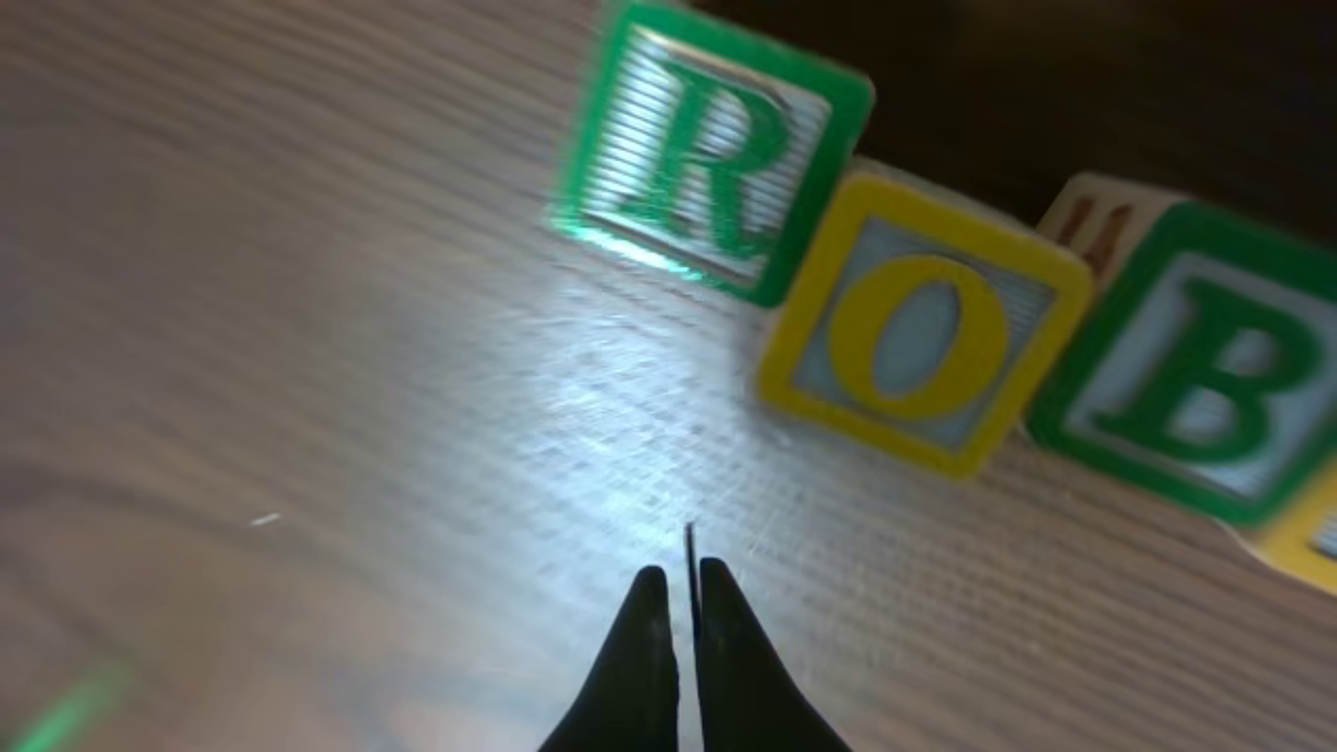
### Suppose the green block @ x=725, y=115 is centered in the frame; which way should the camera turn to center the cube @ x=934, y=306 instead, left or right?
right

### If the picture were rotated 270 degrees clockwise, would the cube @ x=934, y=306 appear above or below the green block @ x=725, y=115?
above

